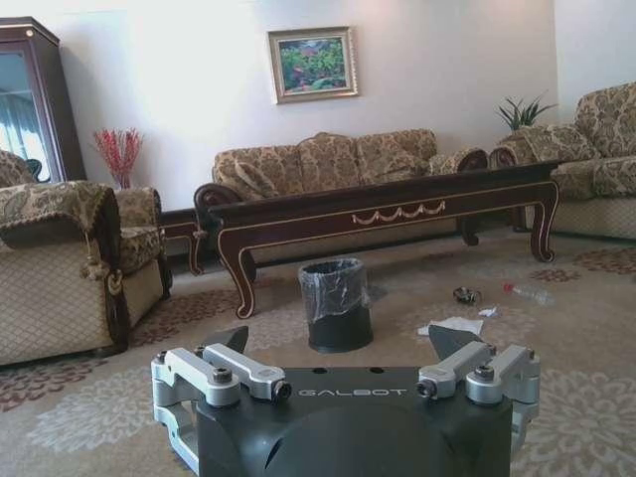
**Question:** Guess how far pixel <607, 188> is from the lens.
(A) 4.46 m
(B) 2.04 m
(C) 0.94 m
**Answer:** (B) 2.04 m

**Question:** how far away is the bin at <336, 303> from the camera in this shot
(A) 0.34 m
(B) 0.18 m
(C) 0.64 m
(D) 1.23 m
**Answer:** (D) 1.23 m

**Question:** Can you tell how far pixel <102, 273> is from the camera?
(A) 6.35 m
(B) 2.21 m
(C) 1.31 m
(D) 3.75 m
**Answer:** (C) 1.31 m

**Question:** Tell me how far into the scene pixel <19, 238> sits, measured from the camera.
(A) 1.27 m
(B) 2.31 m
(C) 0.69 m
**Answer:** (A) 1.27 m

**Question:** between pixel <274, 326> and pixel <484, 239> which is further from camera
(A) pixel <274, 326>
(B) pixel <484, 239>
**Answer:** (B) pixel <484, 239>

